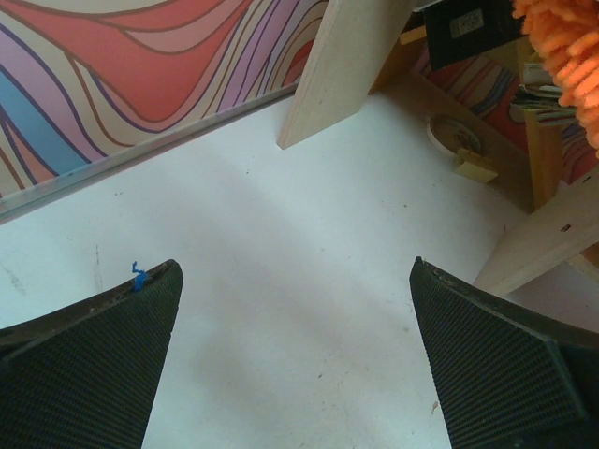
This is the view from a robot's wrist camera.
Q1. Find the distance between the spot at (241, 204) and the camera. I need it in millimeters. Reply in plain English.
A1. The spot at (241, 204) has a depth from the camera of 345 millimetres.

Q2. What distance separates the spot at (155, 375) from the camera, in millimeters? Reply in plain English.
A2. The camera sees the spot at (155, 375) at a depth of 123 millimetres.

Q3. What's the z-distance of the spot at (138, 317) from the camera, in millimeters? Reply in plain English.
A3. The distance from the camera to the spot at (138, 317) is 109 millimetres.

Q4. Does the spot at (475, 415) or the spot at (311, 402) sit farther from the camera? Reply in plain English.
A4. Ranking the spot at (475, 415) and the spot at (311, 402) by depth, the farther comes out as the spot at (311, 402).

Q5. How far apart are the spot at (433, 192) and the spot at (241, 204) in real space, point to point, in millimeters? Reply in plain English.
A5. The spot at (433, 192) and the spot at (241, 204) sit about 240 millimetres from each other.

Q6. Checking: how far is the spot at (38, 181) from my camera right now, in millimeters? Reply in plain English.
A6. From where the picture was taken, the spot at (38, 181) is about 343 millimetres away.

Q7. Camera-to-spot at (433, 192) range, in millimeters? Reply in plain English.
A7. The distance between the lens and the spot at (433, 192) is 446 millimetres.

